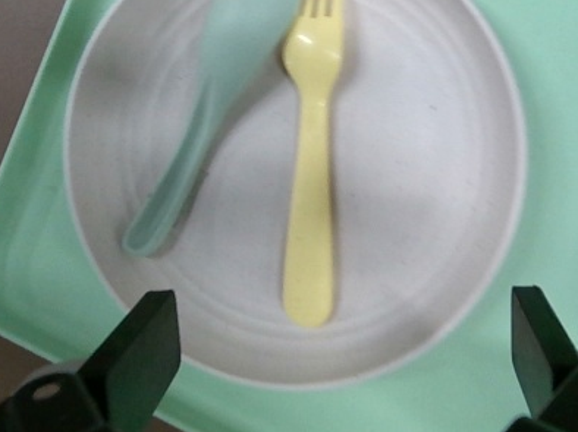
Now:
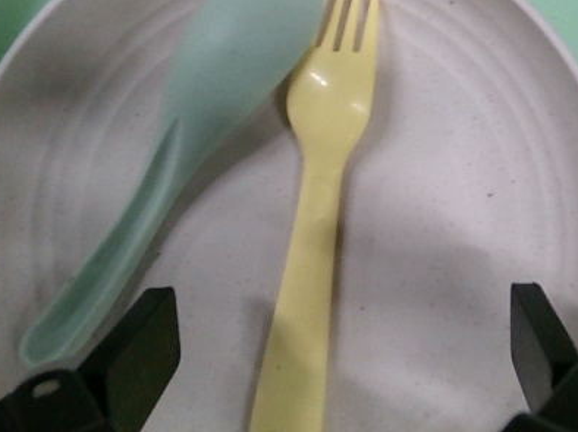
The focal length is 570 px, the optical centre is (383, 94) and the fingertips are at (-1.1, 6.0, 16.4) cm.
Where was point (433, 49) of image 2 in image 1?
[384, 8]
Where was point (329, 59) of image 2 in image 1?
[310, 23]
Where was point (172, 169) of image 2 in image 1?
[210, 113]
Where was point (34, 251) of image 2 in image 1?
[121, 180]
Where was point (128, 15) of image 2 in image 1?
[165, 8]
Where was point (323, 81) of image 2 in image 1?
[307, 39]
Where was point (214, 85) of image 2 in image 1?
[232, 50]
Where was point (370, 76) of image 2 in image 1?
[340, 33]
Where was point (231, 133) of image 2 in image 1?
[247, 84]
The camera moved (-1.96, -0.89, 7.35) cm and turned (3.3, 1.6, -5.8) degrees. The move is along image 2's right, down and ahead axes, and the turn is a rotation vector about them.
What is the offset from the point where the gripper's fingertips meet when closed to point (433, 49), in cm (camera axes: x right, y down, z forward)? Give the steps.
Match in image 1: (384, 8)
Lens distortion: small
Without the rotation = (384, 8) rotated by (-3.3, -1.6, 5.8) degrees = (375, 41)
Disparity in x = 375 - 433 = -58 px
Pixels from centre = 375 - 383 = -8 px
Depth = (focal length × move right - pixels from centre × move ahead) / disparity = (570 × (-1.96) - (-8) × 7.35) / (-58) = (-1117.2 - (-58.8)) / (-58) = -1058.4 / (-58) = 18.2 cm
Right of the camera = (x - centre x) × depth / focal length = (433 - 383) × 18.2 / 570 = 1.6 cm
Down from the camera = (y - centre y) × depth / focal length = (49 - 94) × 18.2 / 570 = -1.4 cm
From the fingertips = (right, down, depth) - fingertips = (1.6, -1.4, 18.2) - (-1.1, 6.0, 16.4) = (2.7, -7.4, 1.8) cm
Between the fingers? no
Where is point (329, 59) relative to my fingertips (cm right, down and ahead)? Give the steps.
Match in image 1: (310, 23)
Lens distortion: small
Without the rotation = (310, 23) rotated by (-3.3, -1.6, 5.8) degrees = (300, 48)
Disparity in x = 300 - 329 = -29 px
Pixels from centre = 300 - 383 = -83 px
Depth = (focal length × move right - pixels from centre × move ahead) / disparity = (570 × (-1.96) - (-83) × 7.35) / (-29) = (-1117.2 - (-610.05)) / (-29) = -507.15 / (-29) = 17.5 cm
Right of the camera = (x - centre x) × depth / focal length = (329 - 383) × 17.5 / 570 = -1.7 cm
Down from the camera = (y - centre y) × depth / focal length = (59 - 94) × 17.5 / 570 = -1.1 cm
From the fingertips = (right, down, depth) - fingertips = (-1.7, -1.1, 17.5) - (-1.1, 6.0, 16.4) = (-0.6, -7.1, 1.1) cm
Between the fingers? no
